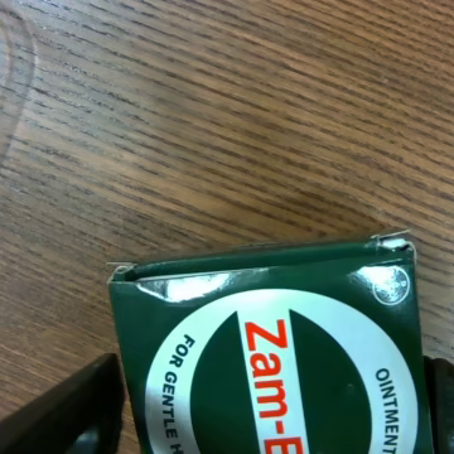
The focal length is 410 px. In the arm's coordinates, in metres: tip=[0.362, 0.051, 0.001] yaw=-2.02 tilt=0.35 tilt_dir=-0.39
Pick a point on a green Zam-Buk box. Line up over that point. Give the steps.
Green Zam-Buk box: at (269, 332)
Going straight down, the gripper lands at: (280, 375)
Error right in the picture: about -0.001 m
Error up in the picture: about 0.016 m
Picture right, in the arm's axes = (cos(yaw), sin(yaw)) = (cos(-2.02), sin(-2.02)) = (-0.434, -0.901)
Picture up, in the arm's axes = (-sin(yaw), cos(yaw)) = (0.901, -0.434)
Move = error right * picture right + error up * picture up = -0.001 * (-0.434, -0.901) + 0.016 * (0.901, -0.434) = (0.015, -0.006) m
Goal = tip + move = (0.362, 0.051) + (0.015, -0.006) = (0.377, 0.045) m
Distance to move = sqrt(0.015^2 + (-0.006)^2) = 0.016 m
Lined up already (within 0.02 m)? 0.016 < 0.02, so yes
